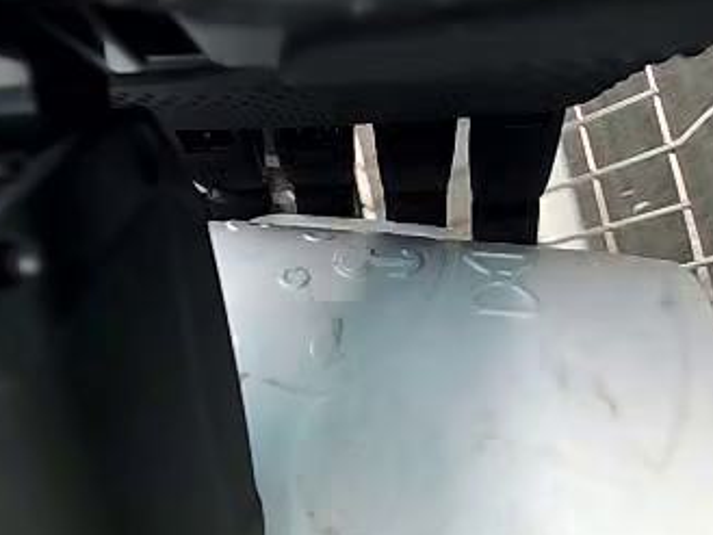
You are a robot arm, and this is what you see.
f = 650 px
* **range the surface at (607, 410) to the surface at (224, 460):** 0.050 m
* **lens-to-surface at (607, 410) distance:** 0.086 m
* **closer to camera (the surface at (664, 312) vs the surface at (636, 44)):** the surface at (636, 44)
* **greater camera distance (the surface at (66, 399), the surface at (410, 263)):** the surface at (410, 263)
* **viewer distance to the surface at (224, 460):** 0.068 m
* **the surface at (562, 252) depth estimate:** 0.103 m
